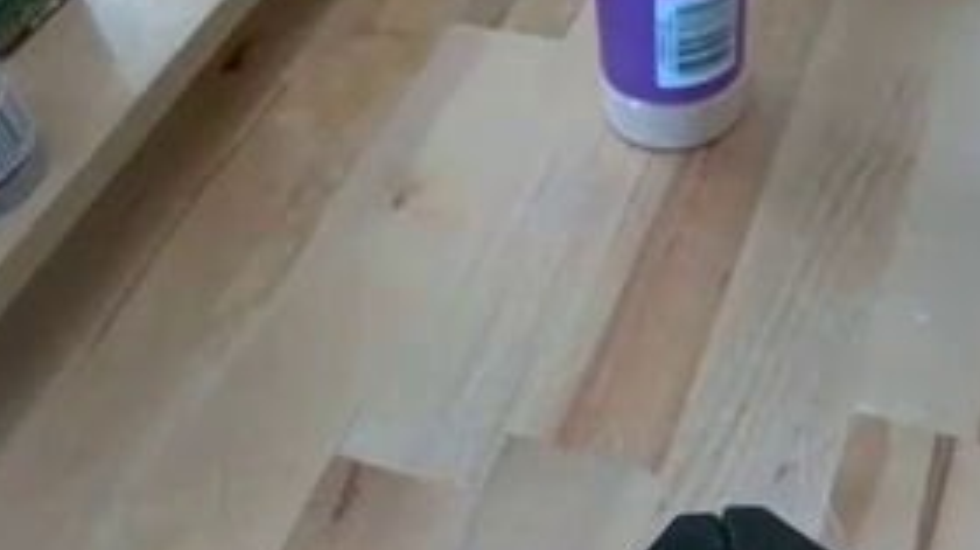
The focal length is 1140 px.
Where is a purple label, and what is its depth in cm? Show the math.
Pixel: (670, 12)
Endpoints: (600, 29), (744, 25)
Size in the image = √((744 − 600)² + (29 − 25)²) = 144 px
Actual size ≈ 4.3 cm
Depth = focal length × actual size ÷ size in the image = 1140 × 4.3 ÷ 144 = 34.0 cm
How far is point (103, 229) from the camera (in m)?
0.37
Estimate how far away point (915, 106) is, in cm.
38.0
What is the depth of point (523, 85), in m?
0.40
